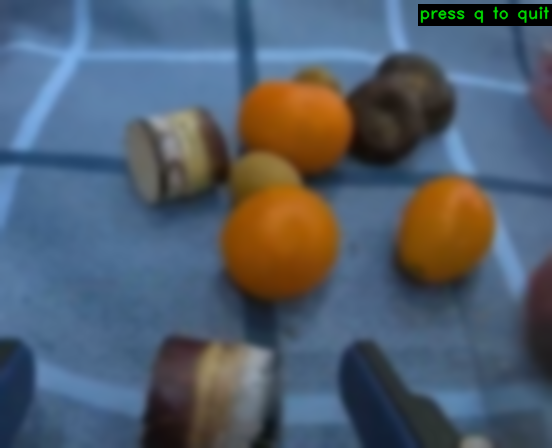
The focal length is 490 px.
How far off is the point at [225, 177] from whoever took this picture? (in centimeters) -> Around 18.7 cm
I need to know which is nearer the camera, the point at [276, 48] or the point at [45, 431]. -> The point at [45, 431]
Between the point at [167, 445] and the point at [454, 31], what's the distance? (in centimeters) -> Around 31.7 cm
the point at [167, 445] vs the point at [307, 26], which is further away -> The point at [307, 26]
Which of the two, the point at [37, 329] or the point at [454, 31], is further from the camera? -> The point at [454, 31]
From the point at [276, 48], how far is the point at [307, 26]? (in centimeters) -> Around 2.8 cm
